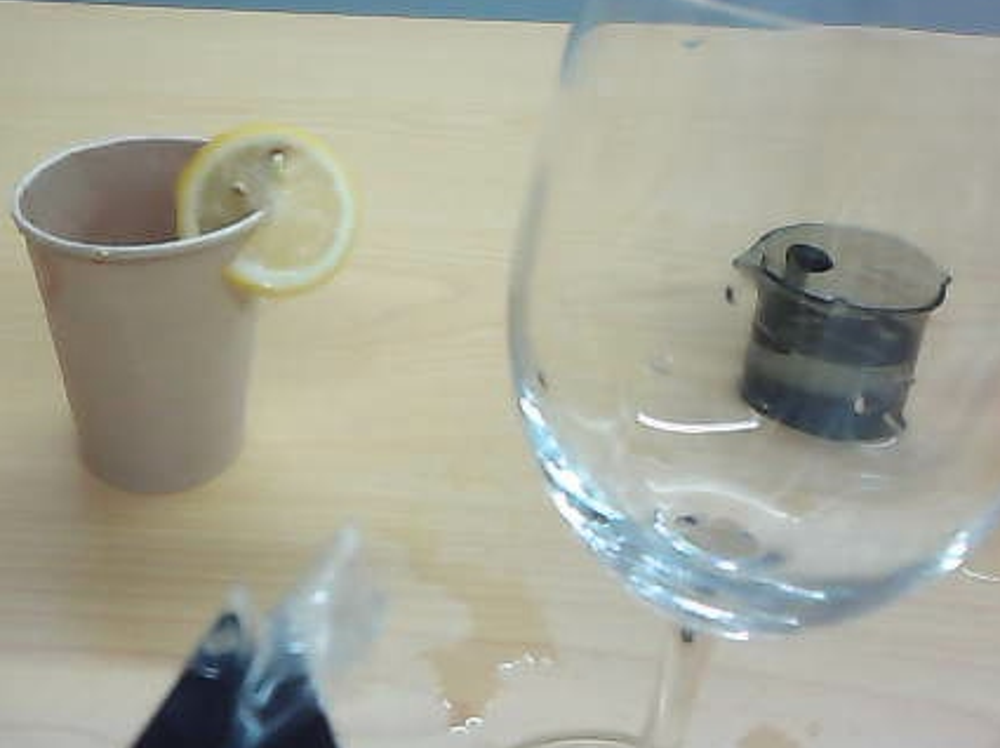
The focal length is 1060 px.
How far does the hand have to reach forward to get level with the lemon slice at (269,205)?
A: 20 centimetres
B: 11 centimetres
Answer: A
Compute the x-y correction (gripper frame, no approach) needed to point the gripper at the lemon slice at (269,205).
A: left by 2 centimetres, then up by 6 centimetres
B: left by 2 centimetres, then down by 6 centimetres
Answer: B
